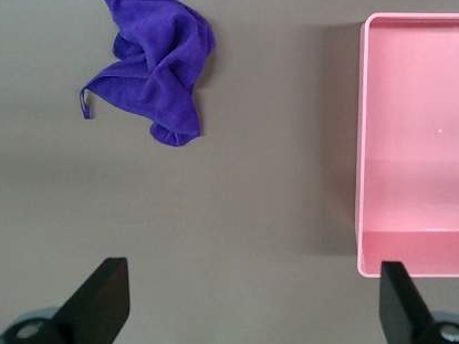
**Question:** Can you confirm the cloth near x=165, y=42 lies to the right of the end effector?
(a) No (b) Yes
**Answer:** (a)

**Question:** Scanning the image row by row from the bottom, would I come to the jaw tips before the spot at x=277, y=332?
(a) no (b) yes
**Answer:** (a)

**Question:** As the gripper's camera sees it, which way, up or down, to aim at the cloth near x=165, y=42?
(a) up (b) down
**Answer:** (a)

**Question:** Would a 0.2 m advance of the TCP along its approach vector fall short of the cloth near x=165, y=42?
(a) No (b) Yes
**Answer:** (b)

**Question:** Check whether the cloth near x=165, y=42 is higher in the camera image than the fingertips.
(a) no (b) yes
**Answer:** (b)

